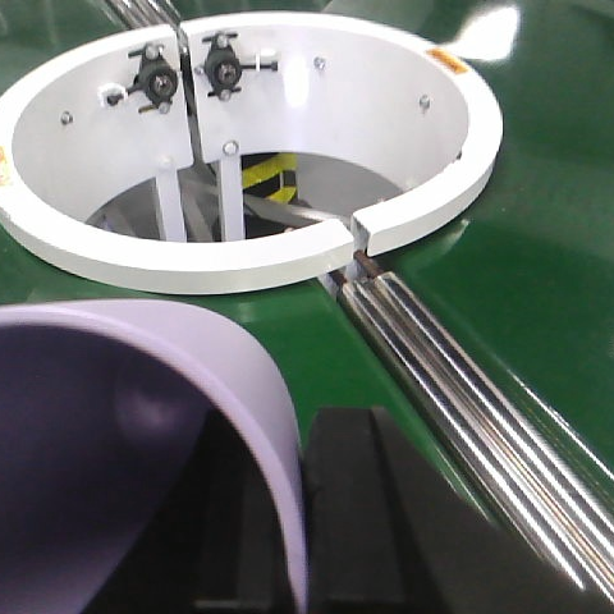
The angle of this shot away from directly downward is 44°.
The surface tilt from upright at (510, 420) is 90°.
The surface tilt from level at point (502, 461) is 1°.
